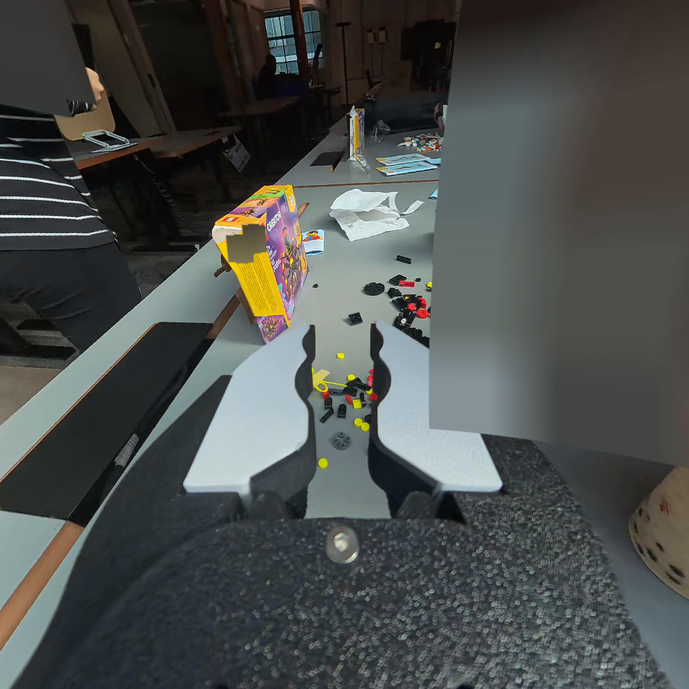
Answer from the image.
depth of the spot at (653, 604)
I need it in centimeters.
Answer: 17.3
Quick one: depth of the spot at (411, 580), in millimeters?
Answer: 45
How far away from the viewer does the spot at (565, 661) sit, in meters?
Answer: 0.038
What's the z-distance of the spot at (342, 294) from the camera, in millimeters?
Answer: 450
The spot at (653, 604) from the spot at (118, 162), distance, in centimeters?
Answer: 254.3
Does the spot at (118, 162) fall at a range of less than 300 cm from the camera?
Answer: Yes
